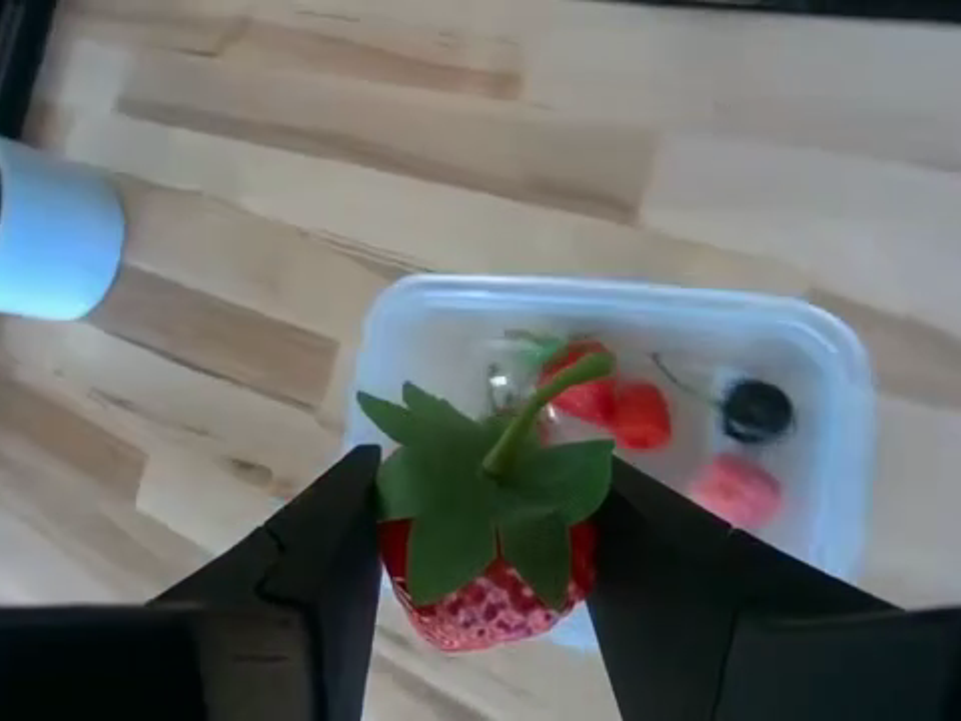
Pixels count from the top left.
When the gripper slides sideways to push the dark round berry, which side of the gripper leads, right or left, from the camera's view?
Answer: right
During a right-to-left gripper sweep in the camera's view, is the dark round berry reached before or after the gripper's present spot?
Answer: before
